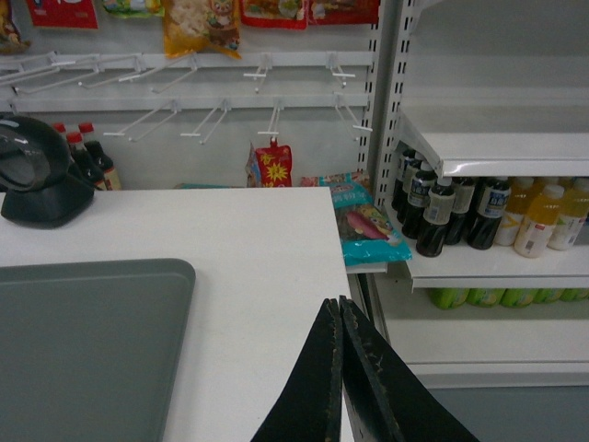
Distance of the spot at [205, 39] from the lens (inches)? Answer: 31.3
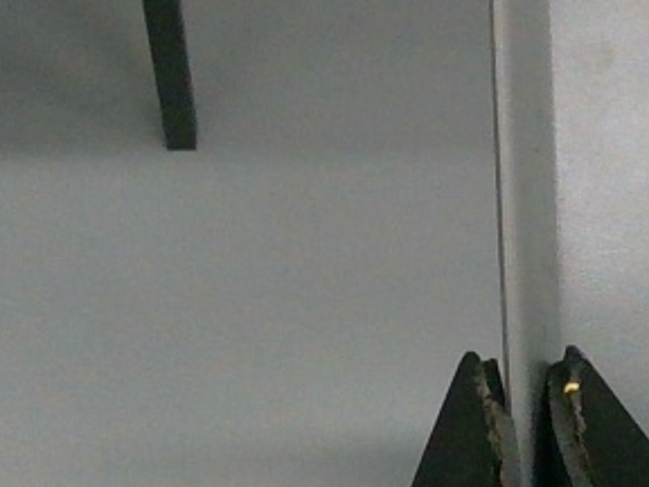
Distance of the spot at [571, 424] from the lens (inches)? Answer: 3.3
